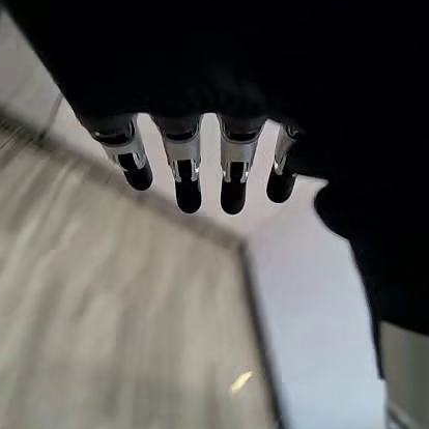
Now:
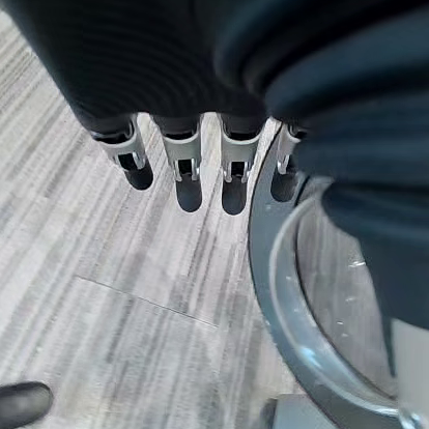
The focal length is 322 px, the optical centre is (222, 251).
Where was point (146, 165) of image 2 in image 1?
on the gripper
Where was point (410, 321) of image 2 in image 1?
on the gripper
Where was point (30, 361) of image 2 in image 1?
out of view
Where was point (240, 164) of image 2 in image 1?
on the gripper
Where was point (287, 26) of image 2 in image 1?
on the gripper
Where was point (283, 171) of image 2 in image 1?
on the gripper
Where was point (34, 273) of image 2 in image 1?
out of view
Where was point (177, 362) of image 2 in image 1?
out of view
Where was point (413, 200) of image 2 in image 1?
on the gripper
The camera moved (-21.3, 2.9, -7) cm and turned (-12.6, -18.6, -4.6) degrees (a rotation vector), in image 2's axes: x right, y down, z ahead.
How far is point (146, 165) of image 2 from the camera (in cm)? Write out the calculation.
Match in image 1: it moves with the camera, so can't triangulate
Estimated depth ~ 17.1 cm
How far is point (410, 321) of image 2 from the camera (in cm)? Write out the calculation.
Match in image 1: it moves with the camera, so can't triangulate
Estimated depth ~ 6.8 cm
